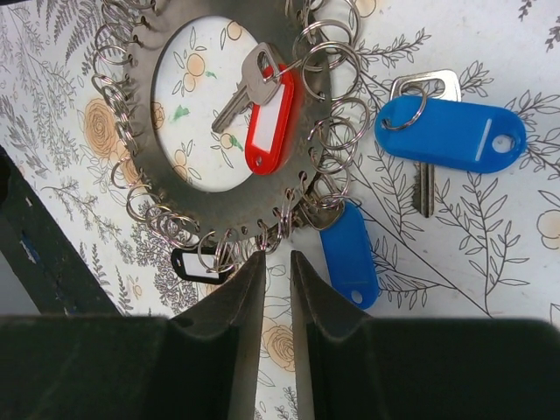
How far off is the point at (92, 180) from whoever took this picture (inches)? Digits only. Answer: 9.9
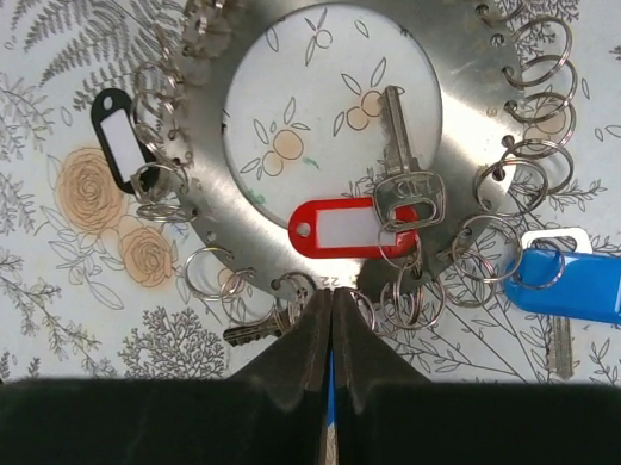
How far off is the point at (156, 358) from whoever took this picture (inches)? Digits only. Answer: 8.5
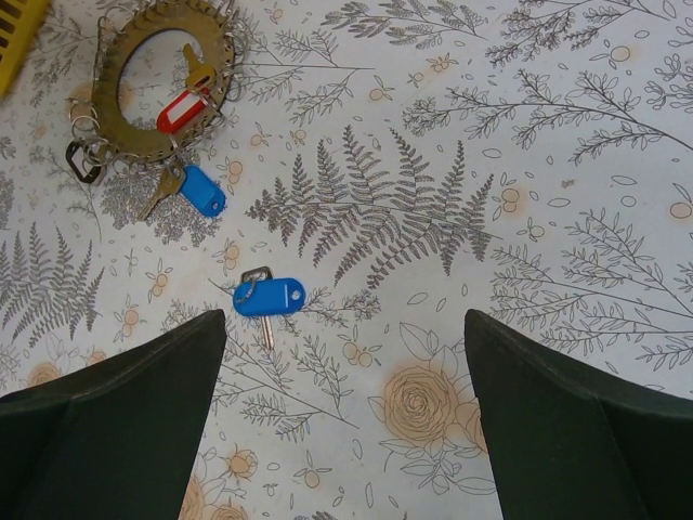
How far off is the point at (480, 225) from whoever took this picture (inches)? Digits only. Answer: 9.3
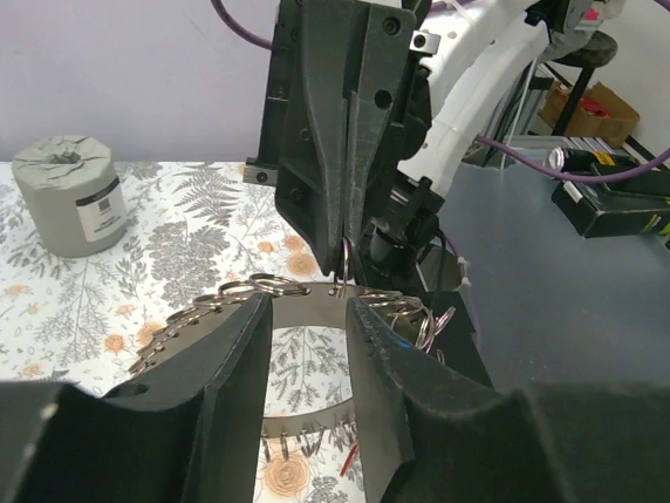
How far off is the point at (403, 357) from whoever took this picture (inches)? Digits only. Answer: 3.6
